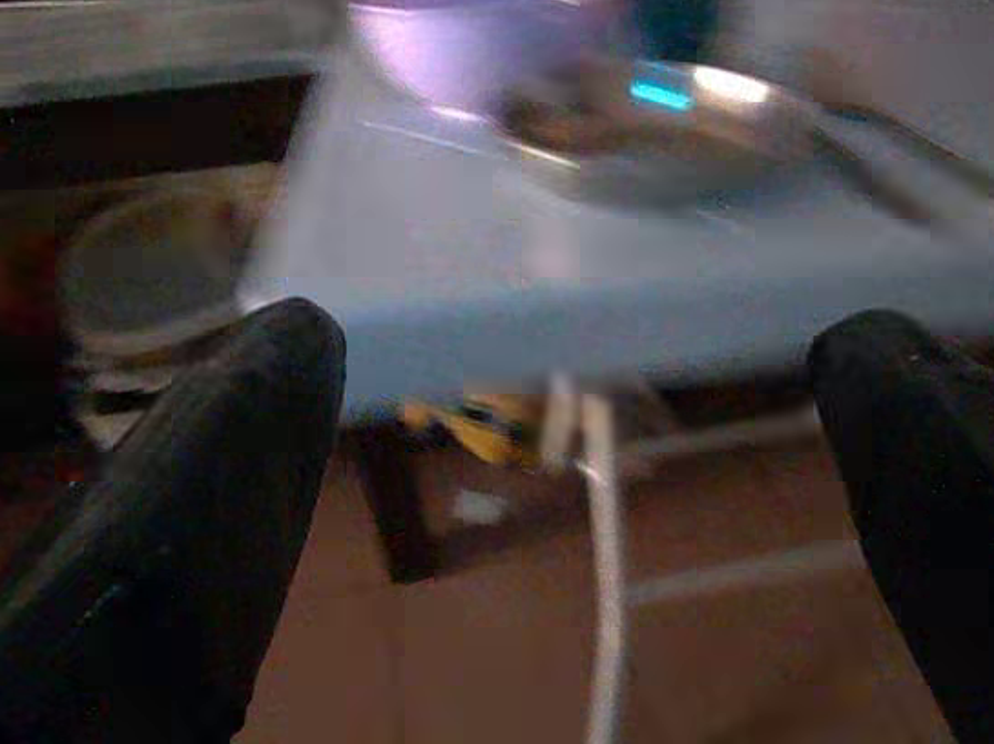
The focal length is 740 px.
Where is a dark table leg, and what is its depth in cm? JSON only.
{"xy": [385, 447], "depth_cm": 86.8}
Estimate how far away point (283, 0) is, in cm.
87.7
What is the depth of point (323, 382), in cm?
9.4
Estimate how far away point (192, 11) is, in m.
0.847
